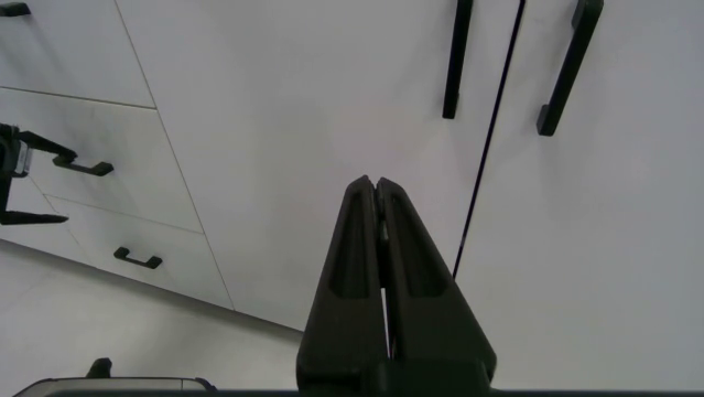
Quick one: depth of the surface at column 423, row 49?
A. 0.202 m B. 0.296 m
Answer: B. 0.296 m
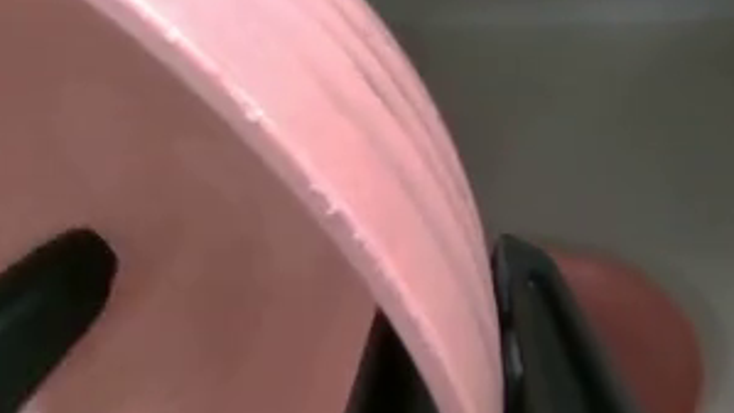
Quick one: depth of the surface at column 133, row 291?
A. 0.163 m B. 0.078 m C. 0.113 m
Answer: A. 0.163 m
